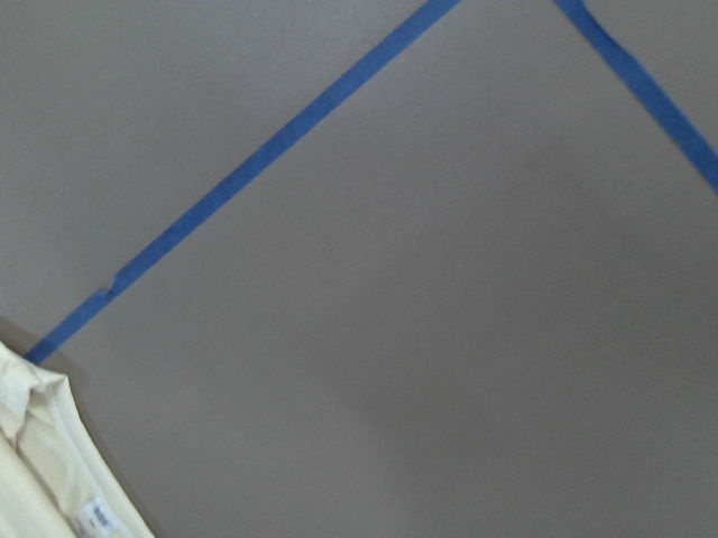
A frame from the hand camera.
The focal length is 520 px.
Operator: What depth does the camera see the spot at pixel (x=381, y=462) at? In cm, please.
Robot: 25.1cm
Operator: does the camera sit more than 20cm from the spot at pixel (x=445, y=485)
Robot: yep
Operator: Estimate how far from the lens the spot at pixel (x=580, y=516) is. In cm, please.
Robot: 23.2cm
Operator: I'd like the distance from the camera to the spot at pixel (x=506, y=83). In cm, please.
Robot: 23.1cm
